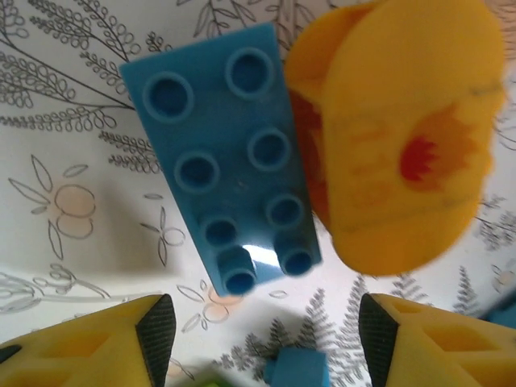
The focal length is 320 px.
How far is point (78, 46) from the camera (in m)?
0.073
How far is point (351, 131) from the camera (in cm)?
6.0
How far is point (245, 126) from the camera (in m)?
0.066
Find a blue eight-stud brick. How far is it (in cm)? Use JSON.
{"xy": [225, 170], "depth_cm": 6.9}
